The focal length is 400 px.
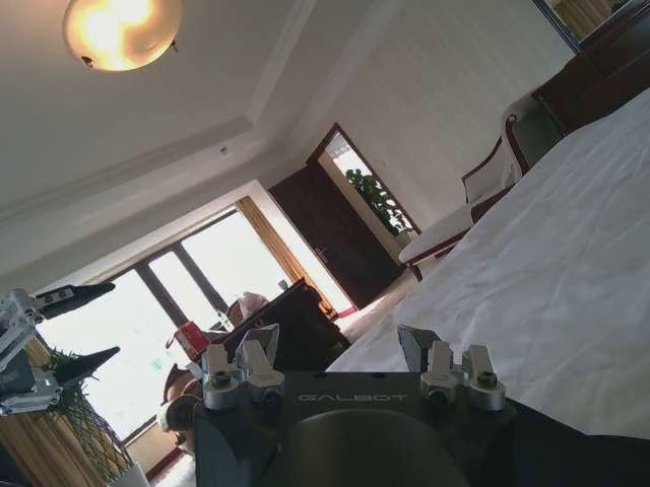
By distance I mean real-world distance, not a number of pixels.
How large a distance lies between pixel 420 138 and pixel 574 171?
3.34 meters

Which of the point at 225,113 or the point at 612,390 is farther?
the point at 225,113

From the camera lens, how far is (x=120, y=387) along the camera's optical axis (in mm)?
4543

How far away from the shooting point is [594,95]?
2610 mm

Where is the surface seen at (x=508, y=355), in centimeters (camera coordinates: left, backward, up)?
(-20.4, -43.1, -11.9)

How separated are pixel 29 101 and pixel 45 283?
6.324 feet

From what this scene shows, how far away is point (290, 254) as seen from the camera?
18.520 ft

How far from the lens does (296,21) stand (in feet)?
10.68

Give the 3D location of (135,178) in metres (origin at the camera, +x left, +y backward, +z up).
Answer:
(1.701, -3.637, 0.627)

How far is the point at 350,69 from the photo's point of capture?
4.28 metres

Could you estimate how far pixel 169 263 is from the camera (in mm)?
5379

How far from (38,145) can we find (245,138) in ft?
7.01

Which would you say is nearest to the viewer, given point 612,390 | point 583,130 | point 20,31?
point 612,390

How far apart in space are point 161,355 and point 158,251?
4.649 ft

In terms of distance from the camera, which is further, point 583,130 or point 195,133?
point 195,133

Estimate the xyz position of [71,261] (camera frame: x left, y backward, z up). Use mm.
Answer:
(2448, -3878, -148)

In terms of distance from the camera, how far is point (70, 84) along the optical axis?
2.46m

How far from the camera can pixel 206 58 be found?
118.90 inches

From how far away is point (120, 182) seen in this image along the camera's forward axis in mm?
3574

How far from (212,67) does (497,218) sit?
2.84m

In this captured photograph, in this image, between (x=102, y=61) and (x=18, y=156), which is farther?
(x=18, y=156)

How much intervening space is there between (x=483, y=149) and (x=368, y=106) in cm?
136.9

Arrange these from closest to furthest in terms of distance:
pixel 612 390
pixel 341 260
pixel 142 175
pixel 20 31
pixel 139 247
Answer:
pixel 612 390 < pixel 20 31 < pixel 142 175 < pixel 139 247 < pixel 341 260
